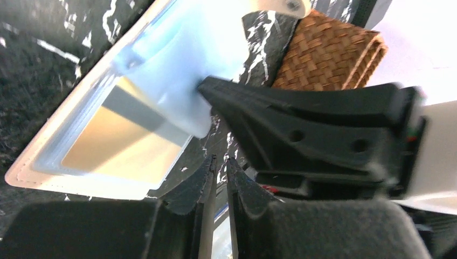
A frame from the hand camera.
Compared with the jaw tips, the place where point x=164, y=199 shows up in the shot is lower.
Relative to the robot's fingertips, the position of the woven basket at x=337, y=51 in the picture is higher.
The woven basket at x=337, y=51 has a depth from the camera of 24.3 cm.
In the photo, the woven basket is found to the right of the gripper.
